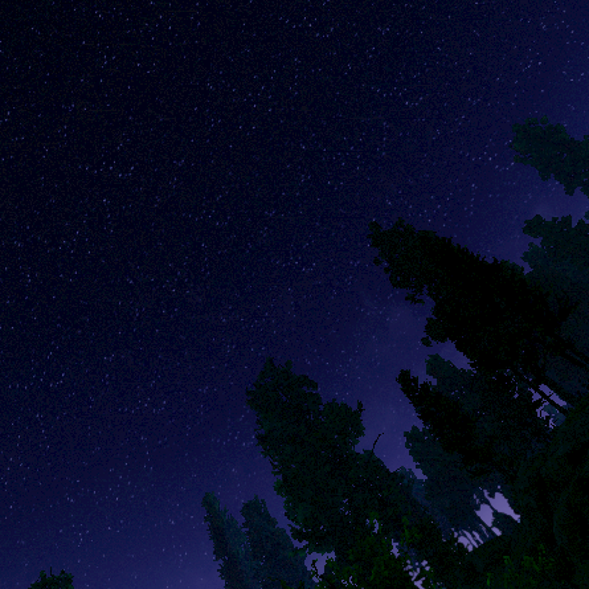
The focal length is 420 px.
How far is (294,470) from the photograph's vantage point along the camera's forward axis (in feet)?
233

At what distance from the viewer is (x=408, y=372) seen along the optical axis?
45.4 meters

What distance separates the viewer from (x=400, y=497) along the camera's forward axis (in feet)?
218

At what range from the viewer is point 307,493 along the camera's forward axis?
258ft

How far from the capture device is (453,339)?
42.3 m
